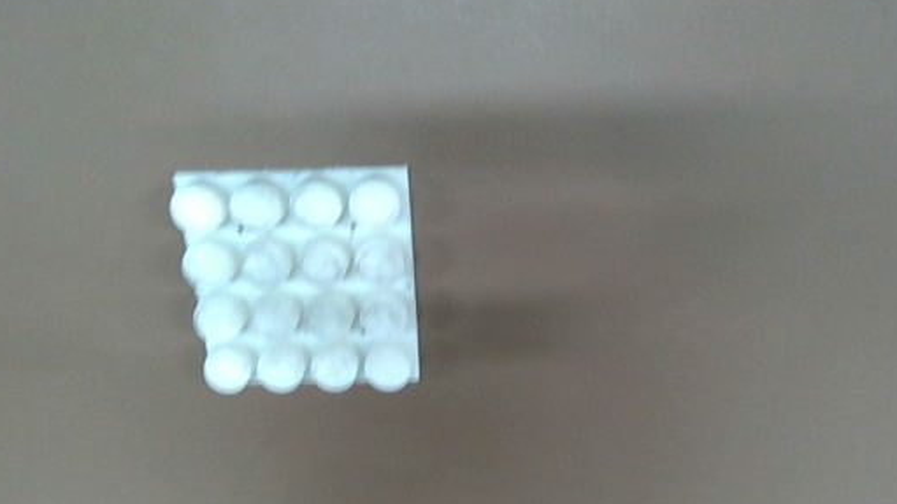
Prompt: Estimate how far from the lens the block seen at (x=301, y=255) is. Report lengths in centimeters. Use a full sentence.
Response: The block seen at (x=301, y=255) appears at a camera distance of 38.1 cm.

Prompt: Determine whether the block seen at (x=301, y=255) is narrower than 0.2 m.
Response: Yes

